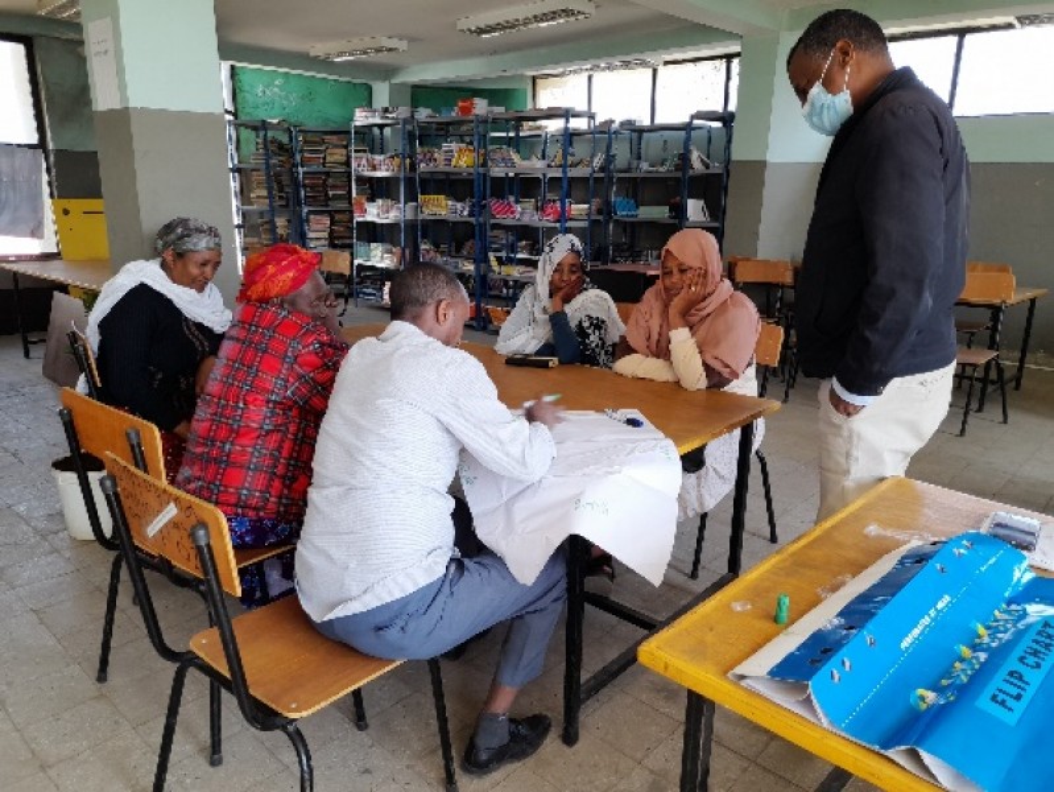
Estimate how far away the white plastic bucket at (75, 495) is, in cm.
287.9
